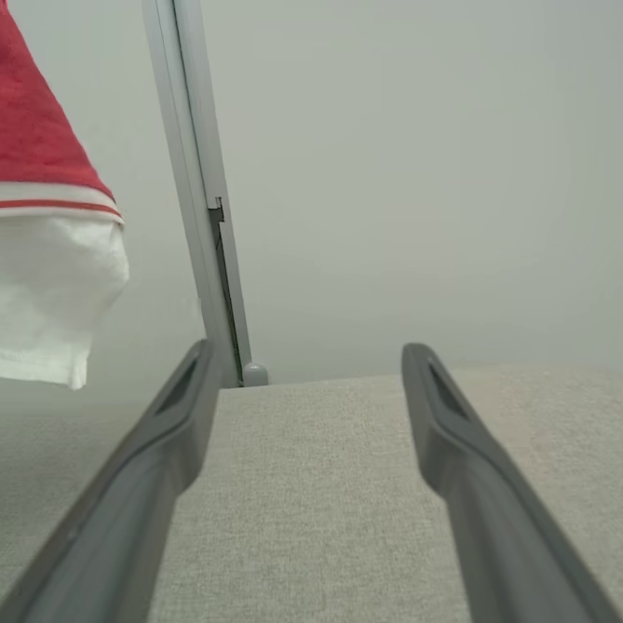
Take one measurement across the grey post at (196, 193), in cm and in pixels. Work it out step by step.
Actual span ≈ 6.6 cm
Endpoints: (179, 197), (226, 188)
Apparent span = √((226 - 179)² + (197 - 188)²) = 48 px
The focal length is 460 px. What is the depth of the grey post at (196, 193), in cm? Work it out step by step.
Distance = focal length × actual span / apparent span = 460 × 6.6 / 48 = 63.2 cm
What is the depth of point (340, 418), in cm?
36.2
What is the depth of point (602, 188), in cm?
60.5
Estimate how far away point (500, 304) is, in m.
0.674
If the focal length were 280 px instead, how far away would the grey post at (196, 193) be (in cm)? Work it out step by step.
Distance = focal length × actual span / apparent span = 280 × 6.6 / 48 = 38.5 cm
